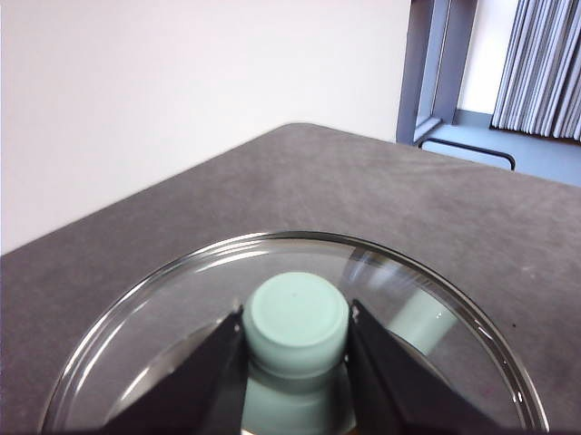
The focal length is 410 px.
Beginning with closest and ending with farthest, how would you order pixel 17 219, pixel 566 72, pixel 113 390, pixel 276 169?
pixel 113 390 < pixel 17 219 < pixel 276 169 < pixel 566 72

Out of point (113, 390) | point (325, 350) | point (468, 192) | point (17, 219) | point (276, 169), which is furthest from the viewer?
point (276, 169)

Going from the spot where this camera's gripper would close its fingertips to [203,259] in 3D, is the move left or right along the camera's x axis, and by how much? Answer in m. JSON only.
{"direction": "left", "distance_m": 0.040}

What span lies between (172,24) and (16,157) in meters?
0.281

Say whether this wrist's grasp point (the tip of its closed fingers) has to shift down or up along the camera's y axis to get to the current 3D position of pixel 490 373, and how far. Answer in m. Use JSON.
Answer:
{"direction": "down", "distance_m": 0.087}

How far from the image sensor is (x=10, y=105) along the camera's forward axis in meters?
0.461

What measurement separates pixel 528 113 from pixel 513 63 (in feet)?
1.199

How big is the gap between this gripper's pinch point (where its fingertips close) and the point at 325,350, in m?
0.027

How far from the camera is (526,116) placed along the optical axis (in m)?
2.950

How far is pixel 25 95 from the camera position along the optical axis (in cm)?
47.1

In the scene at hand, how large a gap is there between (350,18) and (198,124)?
512 mm

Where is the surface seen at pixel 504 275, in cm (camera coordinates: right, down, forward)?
(23.6, 6.7, 47.4)

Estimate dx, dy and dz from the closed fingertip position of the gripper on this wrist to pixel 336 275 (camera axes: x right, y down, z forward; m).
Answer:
(0.015, -0.006, 0.045)

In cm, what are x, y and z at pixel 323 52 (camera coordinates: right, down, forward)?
(5.9, -37.3, 92.8)

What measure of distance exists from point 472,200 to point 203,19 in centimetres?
49.5

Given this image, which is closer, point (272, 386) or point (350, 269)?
point (272, 386)

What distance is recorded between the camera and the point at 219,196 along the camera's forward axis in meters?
0.627

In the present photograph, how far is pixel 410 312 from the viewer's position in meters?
0.158

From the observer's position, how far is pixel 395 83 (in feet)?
4.303

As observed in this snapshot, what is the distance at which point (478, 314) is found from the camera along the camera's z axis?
15.5cm

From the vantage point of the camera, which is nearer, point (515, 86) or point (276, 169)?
point (276, 169)

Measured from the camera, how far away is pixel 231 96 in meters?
0.741

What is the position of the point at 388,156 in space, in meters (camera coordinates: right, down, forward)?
(0.166, -0.113, 0.756)

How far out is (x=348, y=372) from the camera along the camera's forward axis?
105 millimetres

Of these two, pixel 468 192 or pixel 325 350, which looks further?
pixel 468 192

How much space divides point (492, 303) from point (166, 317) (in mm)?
379

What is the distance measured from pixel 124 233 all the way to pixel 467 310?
1.585 feet
